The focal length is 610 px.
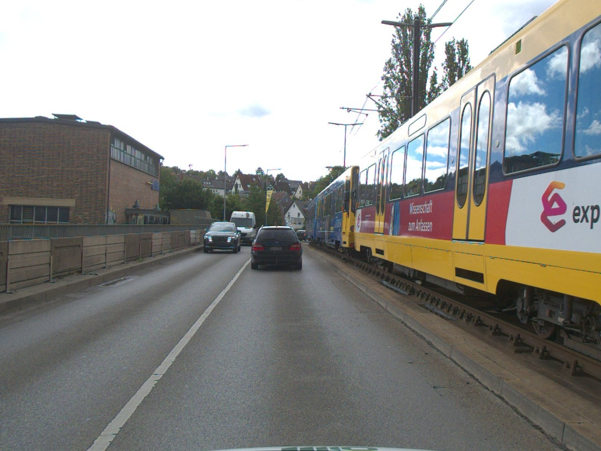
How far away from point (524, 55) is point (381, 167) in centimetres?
914

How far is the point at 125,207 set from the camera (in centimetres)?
5667

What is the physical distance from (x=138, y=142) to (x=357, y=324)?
52906 millimetres

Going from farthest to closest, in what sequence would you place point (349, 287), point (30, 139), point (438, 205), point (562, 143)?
point (30, 139)
point (349, 287)
point (438, 205)
point (562, 143)

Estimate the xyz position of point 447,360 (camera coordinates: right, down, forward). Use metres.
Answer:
(1.74, 1.51, 7.17)

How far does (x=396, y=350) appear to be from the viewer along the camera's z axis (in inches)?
305

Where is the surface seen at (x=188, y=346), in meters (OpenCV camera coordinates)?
(-1.46, 1.49, 7.87)

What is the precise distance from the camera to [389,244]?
14302 mm

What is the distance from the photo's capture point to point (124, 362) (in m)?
6.85

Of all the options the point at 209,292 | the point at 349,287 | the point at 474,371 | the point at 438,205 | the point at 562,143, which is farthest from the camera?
the point at 349,287

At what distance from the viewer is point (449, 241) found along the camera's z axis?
9.34 metres

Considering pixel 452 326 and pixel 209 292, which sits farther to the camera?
pixel 209 292

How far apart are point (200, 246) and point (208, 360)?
29.7m

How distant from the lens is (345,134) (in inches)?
2059

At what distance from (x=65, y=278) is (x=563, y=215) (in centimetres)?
1169

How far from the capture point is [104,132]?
50.2 metres

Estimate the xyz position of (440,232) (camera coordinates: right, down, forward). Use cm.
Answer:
(226, 11, 980)

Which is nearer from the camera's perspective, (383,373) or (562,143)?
(562,143)

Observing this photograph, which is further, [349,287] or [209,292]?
[349,287]

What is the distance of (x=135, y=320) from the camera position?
9760 millimetres

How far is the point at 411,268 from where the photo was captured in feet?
39.9

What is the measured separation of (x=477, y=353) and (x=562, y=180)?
212cm

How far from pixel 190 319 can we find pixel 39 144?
45205mm
